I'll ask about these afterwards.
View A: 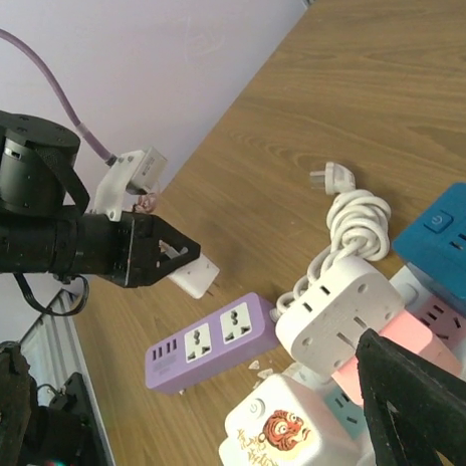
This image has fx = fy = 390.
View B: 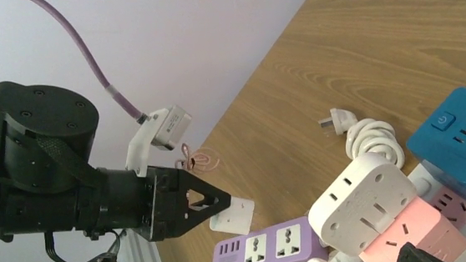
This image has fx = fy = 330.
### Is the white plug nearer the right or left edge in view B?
Right

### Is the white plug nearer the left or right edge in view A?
Right

